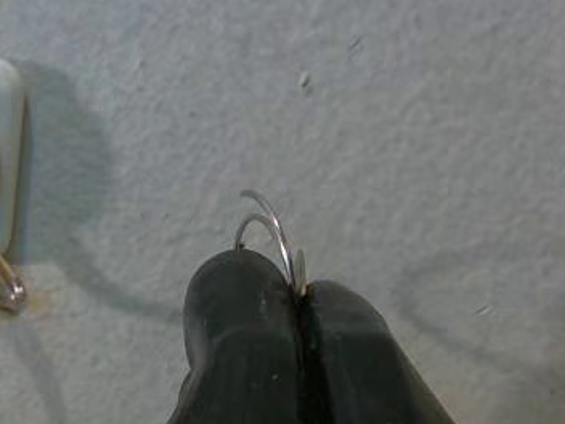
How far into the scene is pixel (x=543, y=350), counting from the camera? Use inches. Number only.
6.0

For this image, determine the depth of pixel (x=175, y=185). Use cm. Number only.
14.1

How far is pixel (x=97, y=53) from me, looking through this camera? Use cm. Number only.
13.8

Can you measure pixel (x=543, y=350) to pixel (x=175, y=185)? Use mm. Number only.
93

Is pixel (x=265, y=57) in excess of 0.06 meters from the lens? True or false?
True.

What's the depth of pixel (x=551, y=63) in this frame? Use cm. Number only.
14.9

